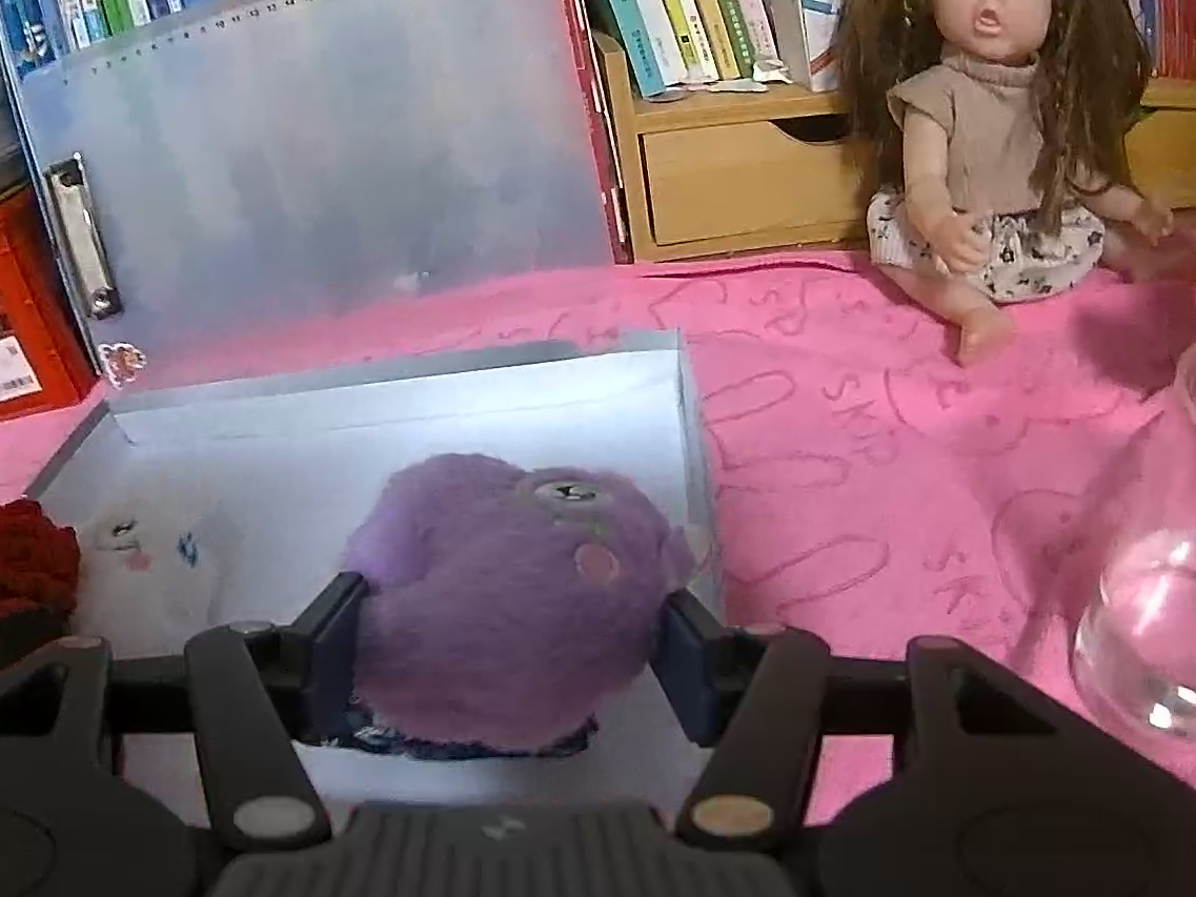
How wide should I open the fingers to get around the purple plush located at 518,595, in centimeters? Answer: In reality, the purple plush located at 518,595 is 4.8 cm wide.
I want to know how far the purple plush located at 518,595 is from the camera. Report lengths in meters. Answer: From the viewpoint of this photo, the purple plush located at 518,595 is 0.121 m away.
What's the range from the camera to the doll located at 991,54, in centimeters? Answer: Seen from the camera, the doll located at 991,54 lies at a depth of 31.0 cm.
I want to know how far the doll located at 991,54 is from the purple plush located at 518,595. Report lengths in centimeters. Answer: The actual distance between the doll located at 991,54 and the purple plush located at 518,595 is close to 37.0 cm.
